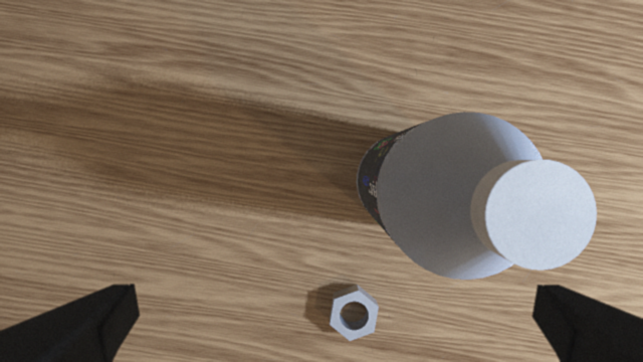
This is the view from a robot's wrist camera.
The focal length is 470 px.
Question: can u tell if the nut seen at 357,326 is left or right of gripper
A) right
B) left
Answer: A

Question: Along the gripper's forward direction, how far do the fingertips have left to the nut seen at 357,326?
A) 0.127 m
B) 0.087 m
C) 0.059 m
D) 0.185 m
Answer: D

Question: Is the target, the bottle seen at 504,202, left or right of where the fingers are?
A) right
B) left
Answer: A

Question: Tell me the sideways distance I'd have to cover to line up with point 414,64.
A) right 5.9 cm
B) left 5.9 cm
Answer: A

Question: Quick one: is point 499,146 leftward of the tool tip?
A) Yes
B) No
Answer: B

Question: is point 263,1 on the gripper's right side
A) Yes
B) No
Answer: B

